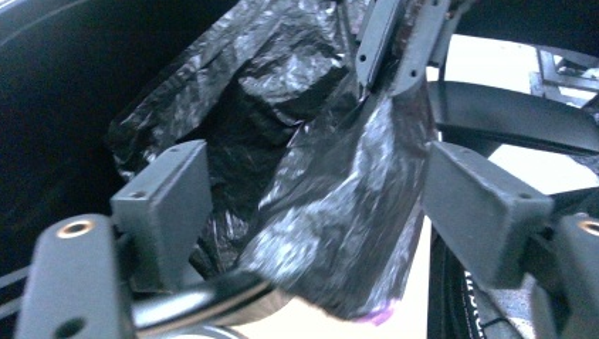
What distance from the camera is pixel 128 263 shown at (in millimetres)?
72

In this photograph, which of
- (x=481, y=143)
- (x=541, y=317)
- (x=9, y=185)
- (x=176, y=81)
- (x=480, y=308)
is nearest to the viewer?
(x=541, y=317)

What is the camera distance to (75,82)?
23.2cm

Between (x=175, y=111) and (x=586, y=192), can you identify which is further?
(x=586, y=192)

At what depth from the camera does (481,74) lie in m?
1.411

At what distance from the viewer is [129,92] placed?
26.2cm

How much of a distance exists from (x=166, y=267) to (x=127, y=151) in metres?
0.228

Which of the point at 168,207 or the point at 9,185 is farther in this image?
the point at 9,185

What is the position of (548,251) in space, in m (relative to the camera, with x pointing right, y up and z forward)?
(0.056, -0.018, 0.069)

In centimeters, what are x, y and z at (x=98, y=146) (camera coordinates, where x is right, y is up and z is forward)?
(-17.3, 2.0, 26.3)

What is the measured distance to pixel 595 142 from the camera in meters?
0.438

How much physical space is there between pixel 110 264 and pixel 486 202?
0.088 metres

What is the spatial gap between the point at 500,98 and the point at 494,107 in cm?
2.3

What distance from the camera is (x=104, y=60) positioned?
239 millimetres

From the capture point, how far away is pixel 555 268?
0.219 ft

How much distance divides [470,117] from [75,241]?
502 millimetres

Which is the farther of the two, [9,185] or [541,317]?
[9,185]

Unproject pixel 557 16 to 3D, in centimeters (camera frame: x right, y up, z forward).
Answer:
(98.2, 58.5, 116.6)

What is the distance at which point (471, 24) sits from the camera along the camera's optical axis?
124.5 cm

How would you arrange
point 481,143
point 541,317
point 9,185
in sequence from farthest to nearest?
point 481,143 → point 9,185 → point 541,317

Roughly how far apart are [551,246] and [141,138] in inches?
11.07

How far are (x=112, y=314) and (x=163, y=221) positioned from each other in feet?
0.089

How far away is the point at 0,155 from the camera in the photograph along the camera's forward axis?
19.9cm
